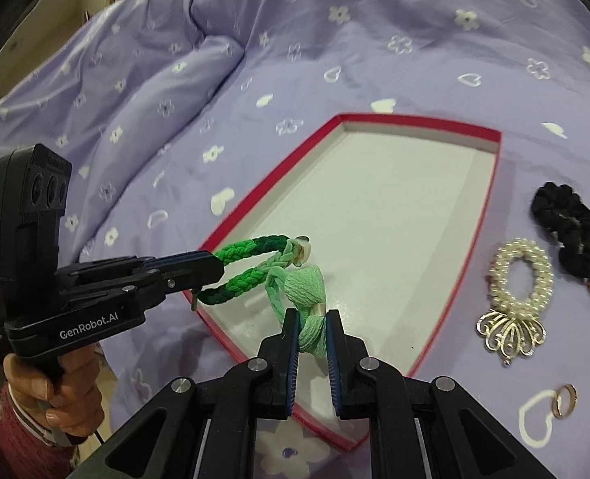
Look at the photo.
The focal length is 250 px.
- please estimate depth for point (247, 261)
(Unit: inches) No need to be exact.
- 9 inches.
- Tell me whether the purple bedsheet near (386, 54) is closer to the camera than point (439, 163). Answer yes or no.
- No.
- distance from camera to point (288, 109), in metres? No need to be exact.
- Maybe 0.39 metres.
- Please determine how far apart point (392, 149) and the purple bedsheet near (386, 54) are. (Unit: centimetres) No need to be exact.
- Close to 24 centimetres.
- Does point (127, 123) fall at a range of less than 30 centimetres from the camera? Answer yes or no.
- No.
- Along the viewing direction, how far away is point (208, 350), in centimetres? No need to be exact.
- It's roughly 17 centimetres from the lens.
